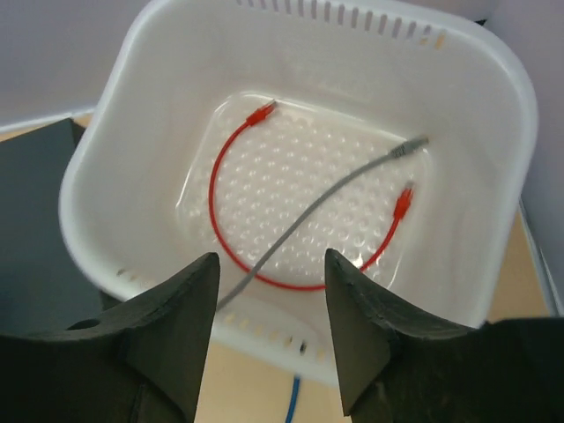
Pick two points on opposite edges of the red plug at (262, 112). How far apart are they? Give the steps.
Actual size: about 4.1 cm
Edge pixels: (247, 122), (276, 105)
Size in pixels = sqrt((276 - 247)^2 + (122 - 105)^2) = 34 px
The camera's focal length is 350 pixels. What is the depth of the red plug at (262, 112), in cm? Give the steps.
Depth = focal length * actual size / size in pixels = 350 * 4.1 / 34 = 42.2 cm
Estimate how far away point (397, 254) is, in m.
0.387
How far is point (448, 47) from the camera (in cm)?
28.0
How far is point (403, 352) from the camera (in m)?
0.051
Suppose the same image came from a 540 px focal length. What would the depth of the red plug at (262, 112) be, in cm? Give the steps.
Depth = focal length * actual size / size in pixels = 540 * 4.1 / 34 = 65.1 cm
